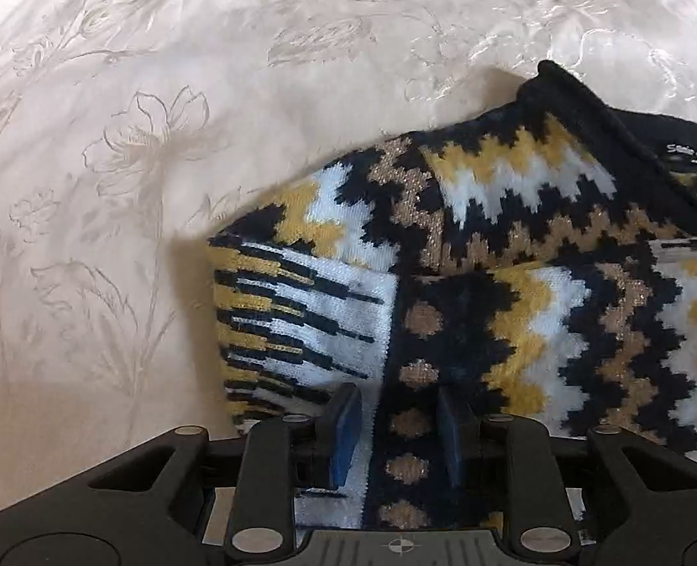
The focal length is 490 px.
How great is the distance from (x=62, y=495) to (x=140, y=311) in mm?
102

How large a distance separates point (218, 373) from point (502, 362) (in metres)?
0.088

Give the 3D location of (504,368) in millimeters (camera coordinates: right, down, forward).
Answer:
(45, 25, 135)

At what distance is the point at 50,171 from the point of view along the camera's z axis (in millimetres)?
201

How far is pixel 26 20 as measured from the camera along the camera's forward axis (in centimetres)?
30.2

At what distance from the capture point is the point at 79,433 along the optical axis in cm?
14.4

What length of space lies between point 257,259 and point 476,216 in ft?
0.246

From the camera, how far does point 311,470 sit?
0.315 ft

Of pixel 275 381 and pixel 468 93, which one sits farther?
pixel 468 93

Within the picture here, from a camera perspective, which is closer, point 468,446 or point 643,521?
point 643,521

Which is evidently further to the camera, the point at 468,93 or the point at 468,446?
the point at 468,93

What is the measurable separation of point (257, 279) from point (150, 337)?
0.044 m

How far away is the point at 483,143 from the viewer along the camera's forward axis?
17.7 cm

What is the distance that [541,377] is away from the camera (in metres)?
0.133

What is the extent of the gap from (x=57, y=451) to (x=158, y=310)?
6.4 centimetres

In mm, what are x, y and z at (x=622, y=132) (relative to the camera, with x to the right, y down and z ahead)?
(108, -61, 166)

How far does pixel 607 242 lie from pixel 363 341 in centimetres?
9.3

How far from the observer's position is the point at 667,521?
5.4 centimetres

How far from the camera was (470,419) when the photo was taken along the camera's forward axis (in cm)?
10.5

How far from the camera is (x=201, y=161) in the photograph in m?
0.190

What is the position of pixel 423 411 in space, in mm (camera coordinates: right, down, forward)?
(21, 37, 135)

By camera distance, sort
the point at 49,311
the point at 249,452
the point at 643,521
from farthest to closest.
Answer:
1. the point at 49,311
2. the point at 249,452
3. the point at 643,521

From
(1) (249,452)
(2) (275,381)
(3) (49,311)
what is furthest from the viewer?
(3) (49,311)
